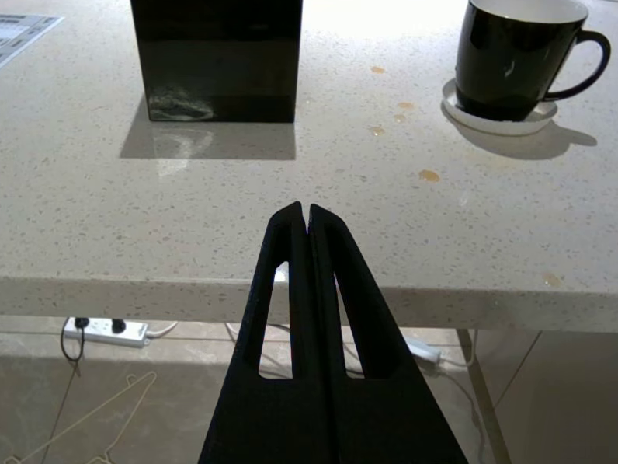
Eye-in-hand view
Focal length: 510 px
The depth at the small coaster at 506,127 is 47.2 cm.
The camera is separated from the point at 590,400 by 81.6 cm.
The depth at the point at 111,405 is 115.5 cm.
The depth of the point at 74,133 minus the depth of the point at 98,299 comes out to 12.1 cm.
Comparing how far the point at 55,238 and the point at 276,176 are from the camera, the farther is the point at 276,176.
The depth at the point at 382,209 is 38.4 cm.
